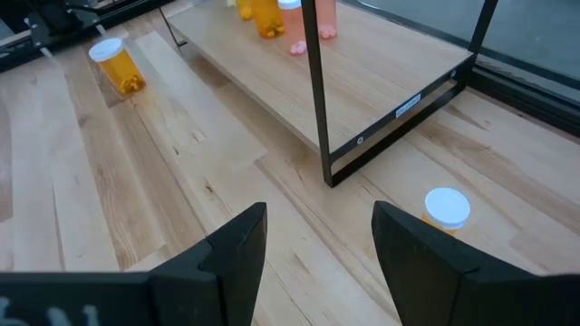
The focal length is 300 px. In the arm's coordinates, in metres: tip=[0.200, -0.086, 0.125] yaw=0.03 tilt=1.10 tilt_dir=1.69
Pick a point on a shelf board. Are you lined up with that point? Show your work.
Shelf board: at (385, 60)
Spot straight below the gripper: (343, 315)
Gap right in the picture: about 0.074 m
Gap up in the picture: about 0.233 m
Picture right, in the arm's axes = (cos(yaw), sin(yaw)) = (cos(0.03), sin(0.03)) = (1.000, 0.030)
Picture up, in the arm's axes = (-sin(yaw), cos(yaw)) = (-0.030, 1.000)
Move = gap right * picture right + gap up * picture up = 0.074 * (1.000, 0.030) + 0.233 * (-0.030, 1.000) = (0.067, 0.235) m
Target = tip + move = (0.200, -0.086) + (0.067, 0.235) = (0.267, 0.149) m
Length of the move = sqrt(0.067^2 + 0.235^2) = 0.244 m
Lined up (within 0.02 m)? 0.244 >= 0.02, so no
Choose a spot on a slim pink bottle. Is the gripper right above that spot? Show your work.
Slim pink bottle: at (329, 28)
Spot straight below the gripper: (343, 315)
Gap right in the picture: about 0.021 m, ignoring height (the point only appears left of the landing spot because of the viewpoint)
Gap up in the picture: about 0.293 m
Picture right, in the arm's axes = (cos(yaw), sin(yaw)) = (cos(0.03), sin(0.03)) = (1.000, 0.030)
Picture up, in the arm's axes = (-sin(yaw), cos(yaw)) = (-0.030, 1.000)
Move = gap right * picture right + gap up * picture up = 0.021 * (1.000, 0.030) + 0.293 * (-0.030, 1.000) = (0.012, 0.294) m
Target = tip + move = (0.200, -0.086) + (0.012, 0.294) = (0.212, 0.208) m
Length of the move = sqrt(0.012^2 + 0.294^2) = 0.294 m
Lined up (within 0.02 m)? 0.294 >= 0.02, so no
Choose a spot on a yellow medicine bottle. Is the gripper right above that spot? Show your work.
Yellow medicine bottle: at (107, 52)
Spot straight below the gripper: (343, 315)
Gap right in the picture: about -0.274 m
Gap up in the picture: about 0.311 m
Picture right, in the arm's axes = (cos(yaw), sin(yaw)) = (cos(0.03), sin(0.03)) = (1.000, 0.030)
Picture up, in the arm's axes = (-sin(yaw), cos(yaw)) = (-0.030, 1.000)
Move = gap right * picture right + gap up * picture up = -0.274 * (1.000, 0.030) + 0.311 * (-0.030, 1.000) = (-0.283, 0.303) m
Target = tip + move = (0.200, -0.086) + (-0.283, 0.303) = (-0.083, 0.217) m
Length of the move = sqrt((-0.283)^2 + 0.303^2) = 0.415 m
Lined up (within 0.02 m)? 0.415 >= 0.02, so no
